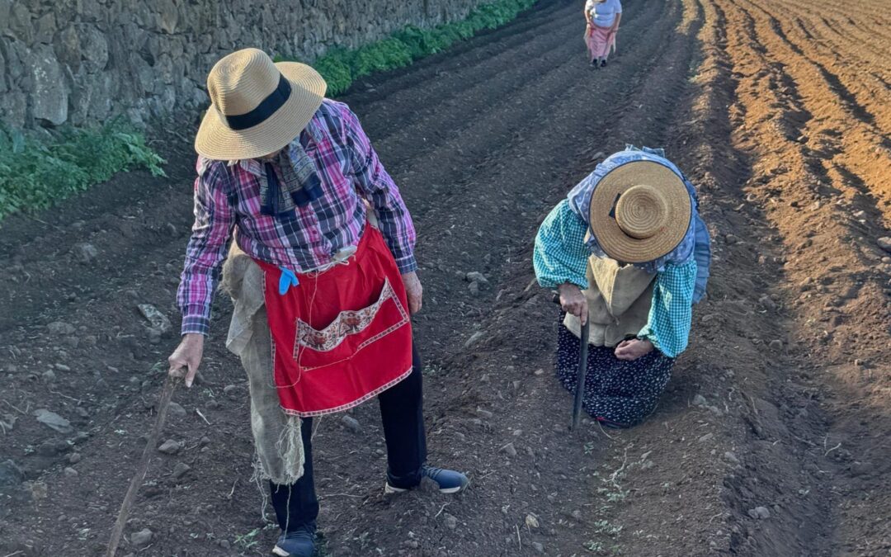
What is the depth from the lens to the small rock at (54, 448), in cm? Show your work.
Edges: (37, 451), (70, 444)
True size across the line of sight ≈ 15.8 cm
Size in pixels = √((70 − 37)² + (451 − 444)²) = 34 px
Focal length ≈ 860 px
Depth = focal length × true size / size in pixels = 860 × 15.8 / 34 = 399.6 cm
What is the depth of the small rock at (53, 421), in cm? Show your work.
Edges: (35, 411), (72, 430)
True size across the line of sight ≈ 20.3 cm
Size in pixels = √((72 − 35)² + (430 − 411)²) = 42 px
Depth = focal length × true size / size in pixels = 860 × 20.3 / 42 = 415.7 cm
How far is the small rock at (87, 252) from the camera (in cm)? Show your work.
Edges: (73, 253), (99, 253)
True size across the line of sight ≈ 17.3 cm
Size in pixels = 99 − 73 = 26 px
Depth = focal length × true size / size in pixels = 860 × 17.3 / 26 = 572.2 cm
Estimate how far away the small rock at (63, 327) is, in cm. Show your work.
Edges: (46, 327), (75, 328)
True size across the line of sight ≈ 16.5 cm
Size in pixels = √((75 − 46)² + (328 − 327)²) = 29 px
Depth = focal length × true size / size in pixels = 860 × 16.5 / 29 = 489.3 cm
